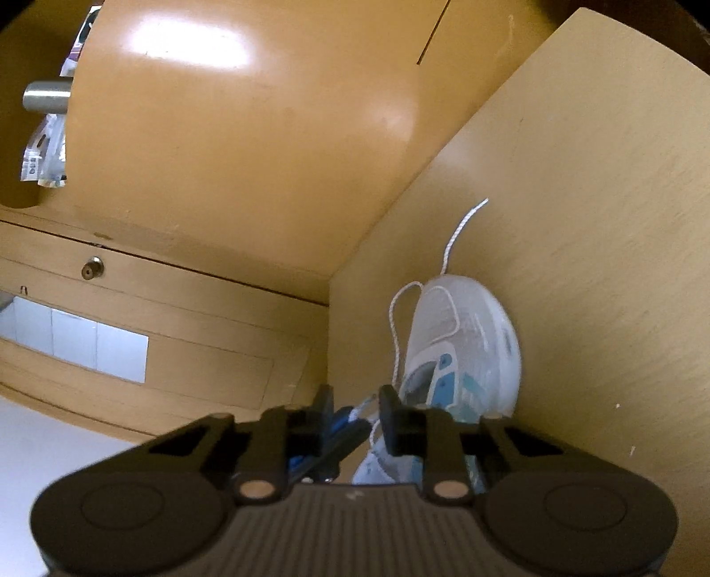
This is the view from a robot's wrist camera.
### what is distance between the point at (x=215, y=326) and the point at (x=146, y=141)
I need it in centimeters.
I'd say 68.9 centimeters.

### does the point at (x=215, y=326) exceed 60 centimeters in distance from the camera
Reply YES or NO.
YES

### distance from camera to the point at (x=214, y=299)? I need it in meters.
0.940 meters or so.

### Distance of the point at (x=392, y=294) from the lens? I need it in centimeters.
Estimated at 42.2 centimeters.

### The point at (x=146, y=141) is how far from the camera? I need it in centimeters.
The point at (x=146, y=141) sits about 37.1 centimeters away.

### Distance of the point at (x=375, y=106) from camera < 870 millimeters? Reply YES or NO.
YES

